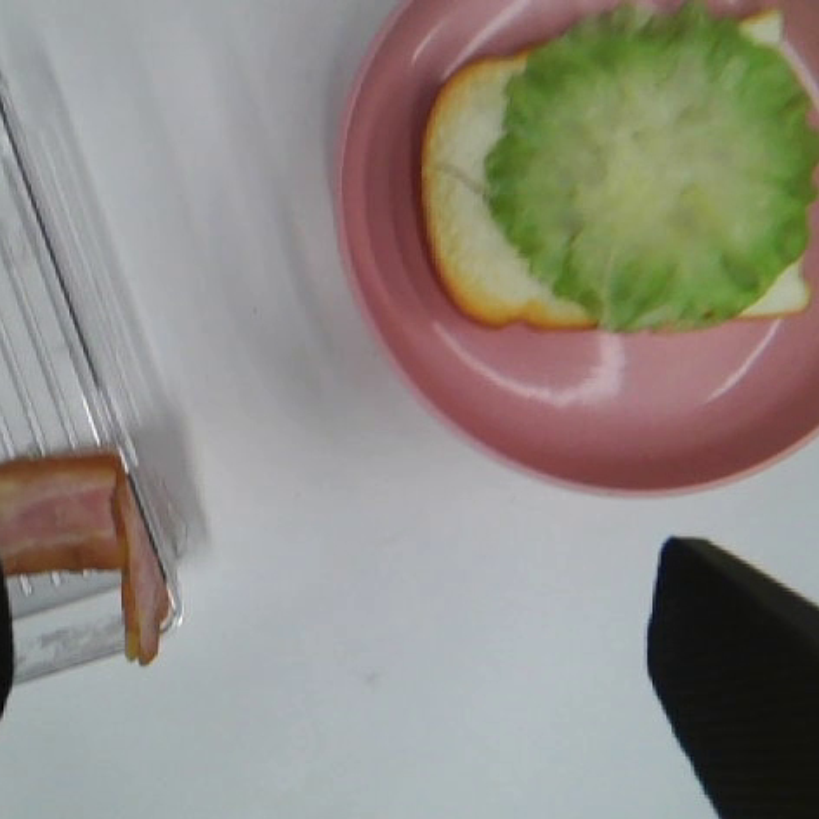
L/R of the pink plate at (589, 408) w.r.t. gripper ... Right
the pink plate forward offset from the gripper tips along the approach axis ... 7.5 inches
